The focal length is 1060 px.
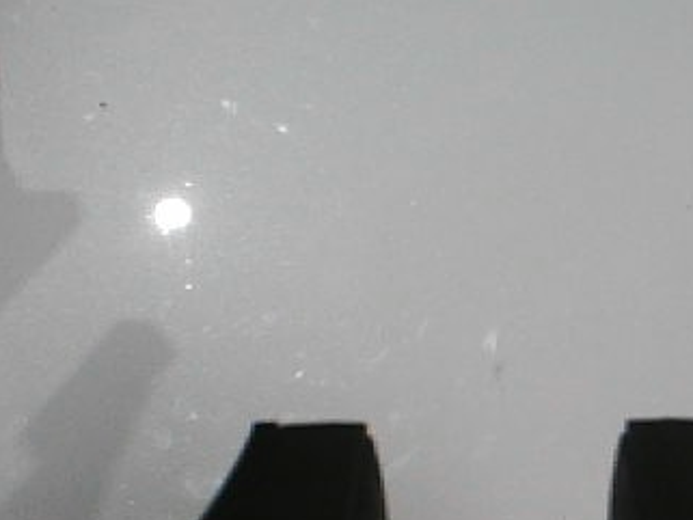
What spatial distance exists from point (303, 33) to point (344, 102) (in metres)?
0.040

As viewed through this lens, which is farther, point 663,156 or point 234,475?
point 663,156

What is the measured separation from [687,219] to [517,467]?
123mm

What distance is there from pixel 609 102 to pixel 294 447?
1.157 ft

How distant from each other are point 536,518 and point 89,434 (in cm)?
14.6

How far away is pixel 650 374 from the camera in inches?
14.43

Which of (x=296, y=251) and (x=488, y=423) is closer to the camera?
(x=488, y=423)

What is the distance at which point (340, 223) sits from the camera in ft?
1.303

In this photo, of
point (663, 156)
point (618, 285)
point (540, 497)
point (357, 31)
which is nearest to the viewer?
point (540, 497)

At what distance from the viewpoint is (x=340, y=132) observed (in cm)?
41.8

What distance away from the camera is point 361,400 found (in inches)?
14.25

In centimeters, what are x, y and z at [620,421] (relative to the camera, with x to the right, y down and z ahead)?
(9.3, 5.5, 35.8)

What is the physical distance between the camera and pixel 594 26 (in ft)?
1.471

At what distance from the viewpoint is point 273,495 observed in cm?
9.6

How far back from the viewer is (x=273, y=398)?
36.3 cm

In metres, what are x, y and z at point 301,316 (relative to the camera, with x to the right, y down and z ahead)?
(-0.016, 0.020, 0.378)

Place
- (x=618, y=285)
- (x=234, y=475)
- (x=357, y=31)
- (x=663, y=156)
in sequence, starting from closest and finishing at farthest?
(x=234, y=475)
(x=618, y=285)
(x=663, y=156)
(x=357, y=31)

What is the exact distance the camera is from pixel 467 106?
425 mm

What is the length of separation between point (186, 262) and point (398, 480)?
109 mm

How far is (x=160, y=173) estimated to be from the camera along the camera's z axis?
1.337ft

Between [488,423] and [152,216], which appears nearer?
[488,423]

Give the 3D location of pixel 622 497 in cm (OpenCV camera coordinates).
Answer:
(2.8, 2.4, 10.5)

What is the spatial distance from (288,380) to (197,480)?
43mm
